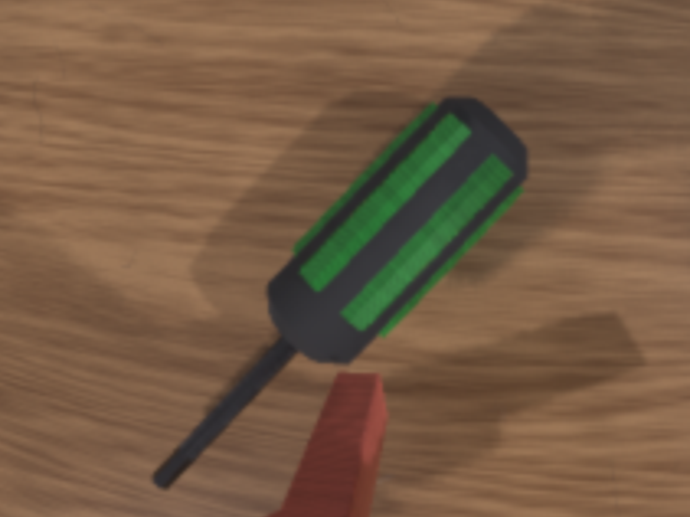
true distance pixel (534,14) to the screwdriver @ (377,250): 53 millimetres
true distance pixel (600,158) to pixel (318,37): 57 millimetres
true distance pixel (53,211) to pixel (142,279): 26 millimetres
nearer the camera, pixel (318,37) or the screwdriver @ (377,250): The screwdriver @ (377,250)
